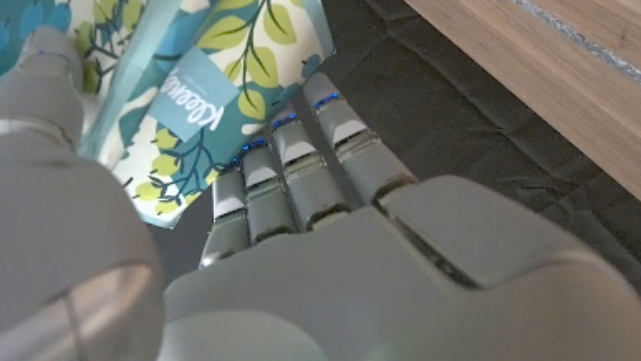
### Quick one: depth of the spot at <530, 133>?
60.8 cm

### Quick one: depth of the spot at <504, 72>?
58.0 cm

### Quick one: depth of the spot at <462, 100>?
66.0 cm

### Quick one: depth of the spot at <501, 146>?
62.2 cm

